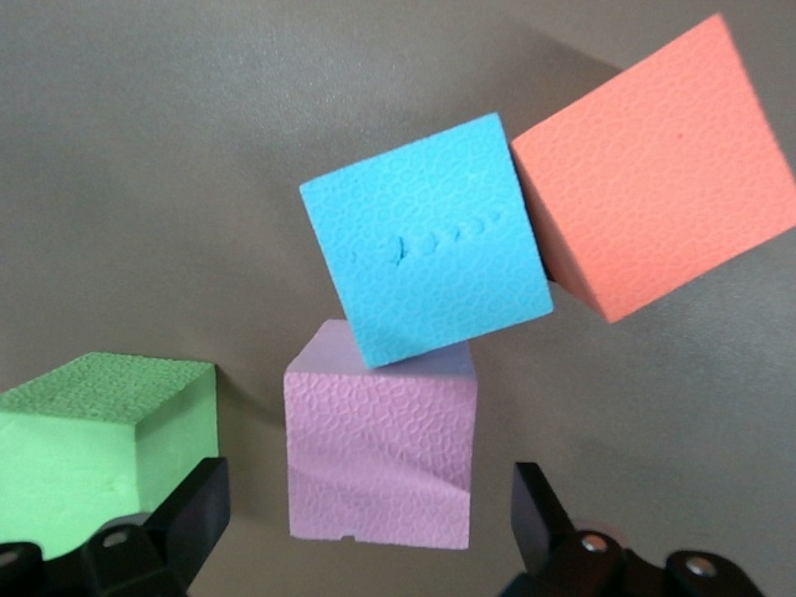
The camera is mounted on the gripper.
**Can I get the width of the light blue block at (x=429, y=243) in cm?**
around 6 cm

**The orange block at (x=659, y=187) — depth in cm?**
around 13 cm

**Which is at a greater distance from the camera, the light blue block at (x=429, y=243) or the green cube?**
the green cube

